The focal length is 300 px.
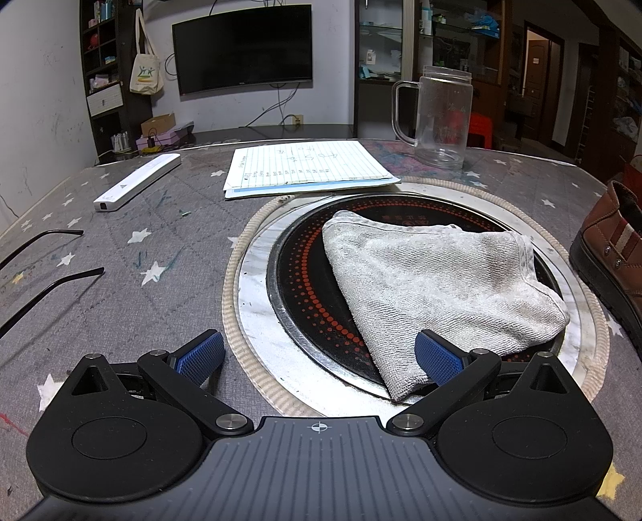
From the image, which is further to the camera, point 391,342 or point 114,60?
point 114,60

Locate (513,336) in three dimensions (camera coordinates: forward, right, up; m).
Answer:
(0.135, 0.107, -0.040)

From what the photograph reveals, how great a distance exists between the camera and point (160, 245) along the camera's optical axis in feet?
0.73

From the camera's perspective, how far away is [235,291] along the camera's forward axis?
0.605 ft

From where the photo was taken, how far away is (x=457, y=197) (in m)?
0.29

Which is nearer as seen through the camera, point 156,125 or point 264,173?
point 264,173

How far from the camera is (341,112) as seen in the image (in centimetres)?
205.9

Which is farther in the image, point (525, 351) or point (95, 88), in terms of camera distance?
point (95, 88)

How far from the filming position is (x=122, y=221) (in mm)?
261

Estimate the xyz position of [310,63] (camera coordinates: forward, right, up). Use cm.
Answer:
(180.9, -5.7, 143.8)

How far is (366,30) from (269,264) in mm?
1964

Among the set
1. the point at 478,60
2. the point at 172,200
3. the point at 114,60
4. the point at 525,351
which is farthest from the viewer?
the point at 478,60

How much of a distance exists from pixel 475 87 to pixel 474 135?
48.9cm

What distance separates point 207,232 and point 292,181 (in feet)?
0.37

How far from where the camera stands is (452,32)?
174.3 cm

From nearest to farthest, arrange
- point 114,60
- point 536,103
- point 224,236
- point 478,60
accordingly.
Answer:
point 224,236, point 114,60, point 478,60, point 536,103

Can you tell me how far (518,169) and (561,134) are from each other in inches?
192.66

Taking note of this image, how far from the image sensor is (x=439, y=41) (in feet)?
5.79

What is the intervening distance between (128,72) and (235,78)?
846mm

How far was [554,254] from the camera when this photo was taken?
0.21 m

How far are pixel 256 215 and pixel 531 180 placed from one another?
16.08 inches

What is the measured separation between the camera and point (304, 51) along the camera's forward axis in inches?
68.58

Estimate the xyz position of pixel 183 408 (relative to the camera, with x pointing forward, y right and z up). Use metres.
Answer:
(0.064, -0.034, -0.036)
